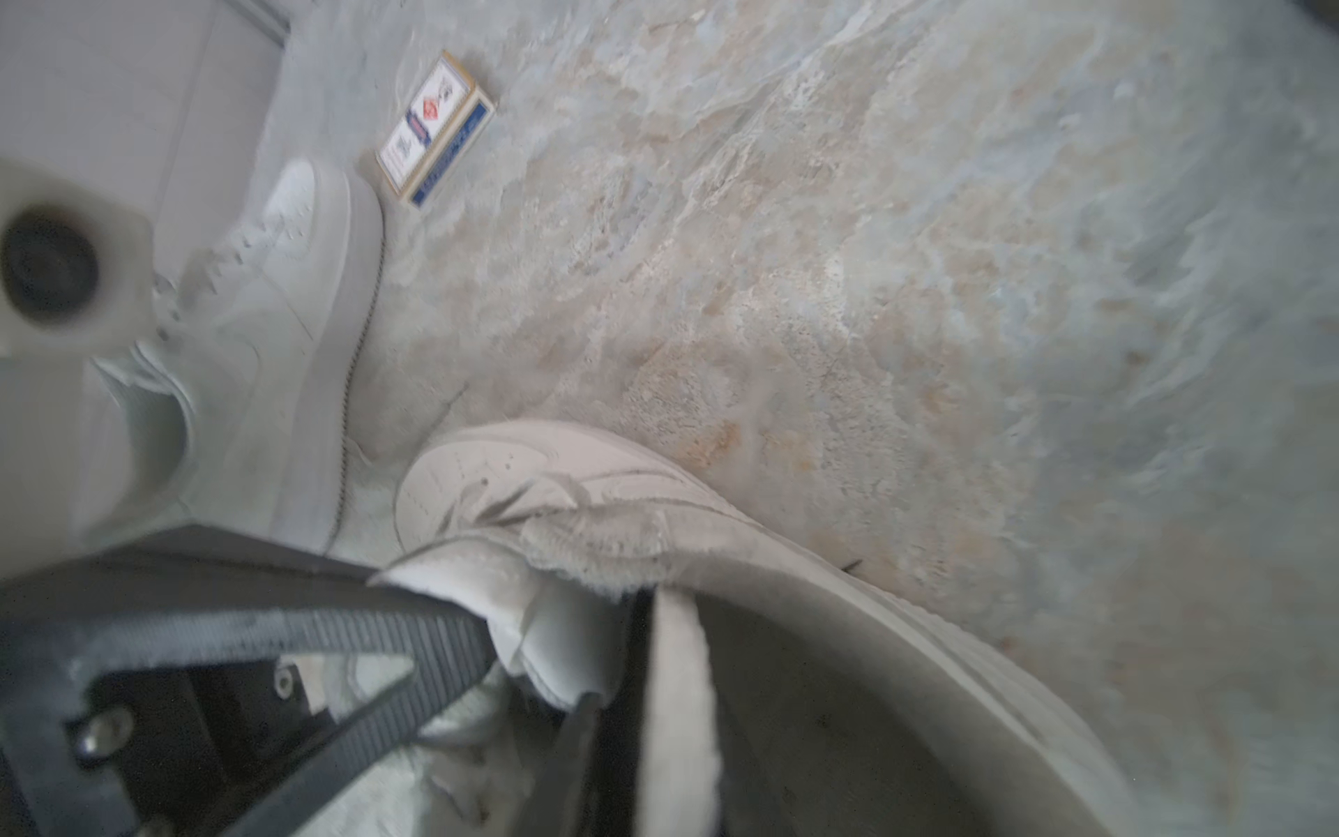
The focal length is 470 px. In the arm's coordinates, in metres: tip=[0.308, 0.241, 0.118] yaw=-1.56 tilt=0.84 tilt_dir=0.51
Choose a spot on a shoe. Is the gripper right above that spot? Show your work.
Shoe: pixel (230, 390)
Where the gripper would land: (778, 645)
Offset right in the image ~ -0.288 m
Offset up in the image ~ 0.120 m
Image right, in the arm's axes = (cos(yaw), sin(yaw)) = (cos(-1.56), sin(-1.56)) = (0.011, -1.000)
Image up, in the arm's axes = (-sin(yaw), cos(yaw)) = (1.000, 0.011)
Move = offset right * image right + offset up * image up = -0.288 * (0.011, -1.000) + 0.120 * (1.000, 0.011) = (0.117, 0.289) m
Goal = tip + move = (0.308, 0.241) + (0.117, 0.289) = (0.425, 0.530) m
Length of the move = sqrt(0.117**2 + 0.289**2) = 0.312 m
Lined up (within 0.02 m)? 0.312 >= 0.02, so no
